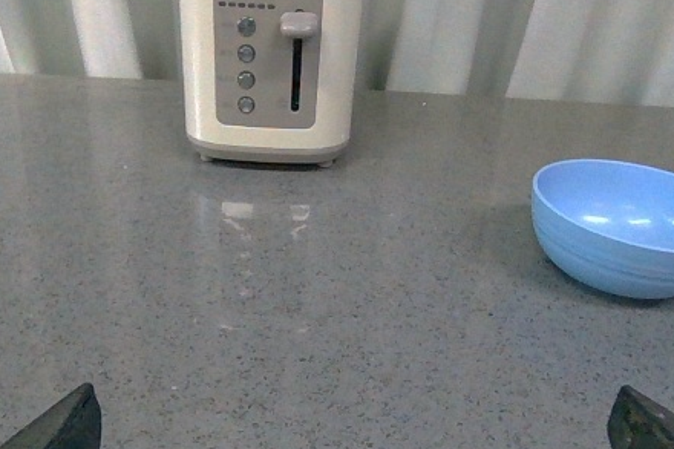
Is the blue bowl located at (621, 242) less than 0.2 m from the gripper's fingertips?
nope
